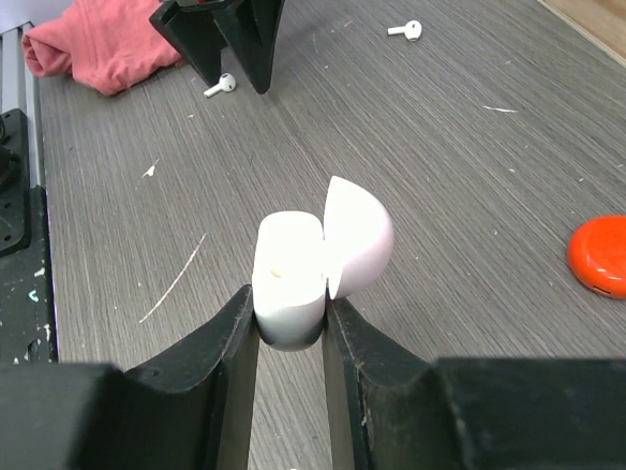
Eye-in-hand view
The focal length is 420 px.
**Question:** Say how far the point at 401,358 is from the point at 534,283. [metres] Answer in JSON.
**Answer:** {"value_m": 0.205}

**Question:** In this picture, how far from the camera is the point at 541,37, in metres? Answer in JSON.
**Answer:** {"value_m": 0.365}

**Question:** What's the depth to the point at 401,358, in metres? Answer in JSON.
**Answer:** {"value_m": 0.083}

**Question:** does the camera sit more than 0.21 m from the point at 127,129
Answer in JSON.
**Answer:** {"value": true}

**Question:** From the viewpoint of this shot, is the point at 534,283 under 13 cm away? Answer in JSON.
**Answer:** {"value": false}

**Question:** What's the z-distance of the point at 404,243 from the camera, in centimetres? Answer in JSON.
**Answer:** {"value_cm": 28.3}

